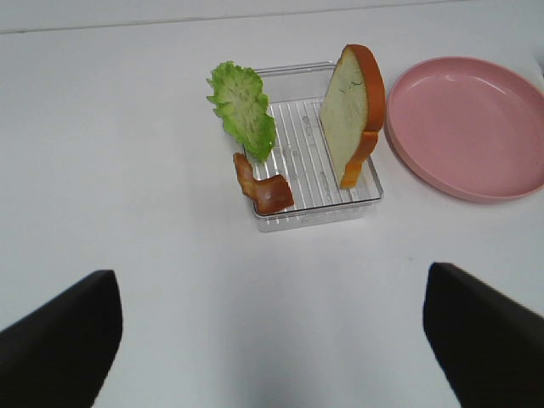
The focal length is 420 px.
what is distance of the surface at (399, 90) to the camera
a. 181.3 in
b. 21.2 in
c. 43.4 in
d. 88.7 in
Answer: b
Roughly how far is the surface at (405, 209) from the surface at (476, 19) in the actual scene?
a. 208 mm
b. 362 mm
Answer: b
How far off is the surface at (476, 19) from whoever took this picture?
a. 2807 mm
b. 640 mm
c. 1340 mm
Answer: b
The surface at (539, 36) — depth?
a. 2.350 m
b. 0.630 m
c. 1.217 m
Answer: b
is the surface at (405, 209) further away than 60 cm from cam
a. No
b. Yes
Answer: a
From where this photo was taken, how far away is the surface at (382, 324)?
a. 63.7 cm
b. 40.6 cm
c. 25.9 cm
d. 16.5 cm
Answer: b
